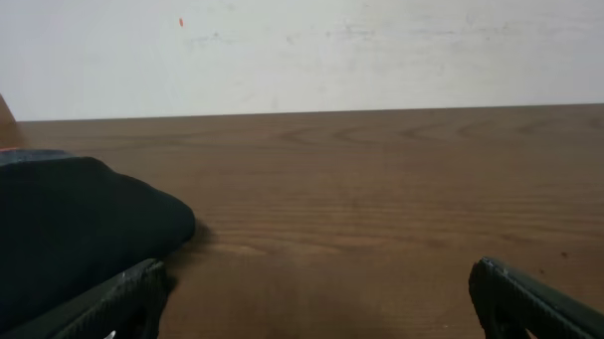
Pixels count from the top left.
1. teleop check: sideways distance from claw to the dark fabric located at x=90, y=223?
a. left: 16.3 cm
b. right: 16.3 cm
a. left: 16.3 cm
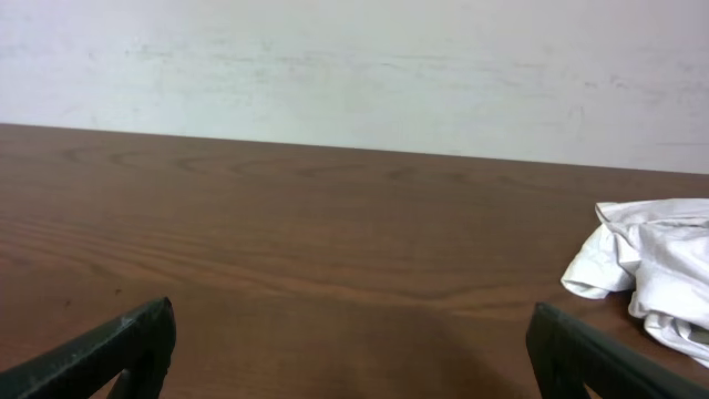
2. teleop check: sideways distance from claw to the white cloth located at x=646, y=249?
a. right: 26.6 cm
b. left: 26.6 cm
a. right: 26.6 cm
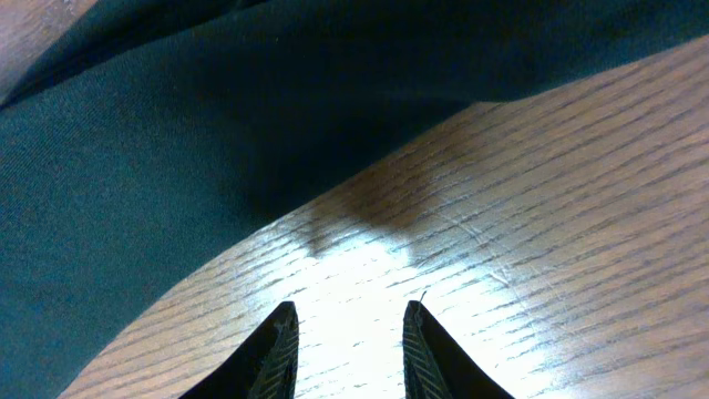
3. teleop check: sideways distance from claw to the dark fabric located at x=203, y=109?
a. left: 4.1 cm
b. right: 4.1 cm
a. left: 4.1 cm
